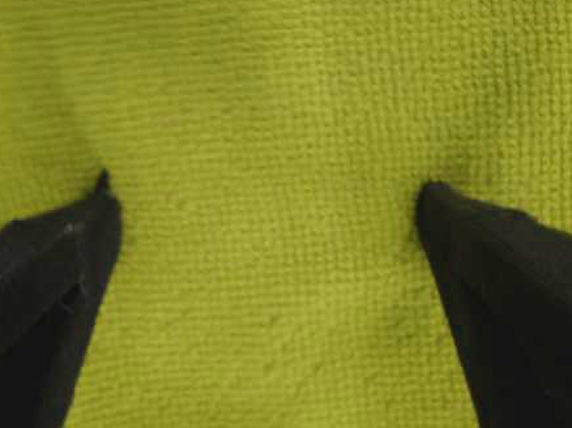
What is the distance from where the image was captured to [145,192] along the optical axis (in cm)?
16.1

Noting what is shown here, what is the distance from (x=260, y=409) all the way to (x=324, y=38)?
7.4cm

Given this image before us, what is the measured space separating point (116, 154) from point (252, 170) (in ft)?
0.086

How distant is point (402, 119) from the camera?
0.158 m

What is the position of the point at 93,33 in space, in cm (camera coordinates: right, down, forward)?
(-3.7, -3.4, 15.6)

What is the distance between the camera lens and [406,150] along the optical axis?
0.522 feet

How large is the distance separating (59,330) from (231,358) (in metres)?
0.041

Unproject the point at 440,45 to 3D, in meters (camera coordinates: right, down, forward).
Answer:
(0.029, -0.032, 0.155)

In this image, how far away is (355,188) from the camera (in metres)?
0.160

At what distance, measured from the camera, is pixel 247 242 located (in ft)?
0.532

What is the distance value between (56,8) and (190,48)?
0.087ft

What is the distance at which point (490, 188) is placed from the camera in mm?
160

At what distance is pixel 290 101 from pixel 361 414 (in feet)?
0.209

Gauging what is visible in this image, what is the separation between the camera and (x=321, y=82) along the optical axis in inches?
6.15

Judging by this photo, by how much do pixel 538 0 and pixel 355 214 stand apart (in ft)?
0.170

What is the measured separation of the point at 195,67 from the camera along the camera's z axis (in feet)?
0.514

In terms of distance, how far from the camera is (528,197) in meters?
0.161

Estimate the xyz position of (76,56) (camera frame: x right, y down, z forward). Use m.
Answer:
(-0.040, -0.030, 0.157)
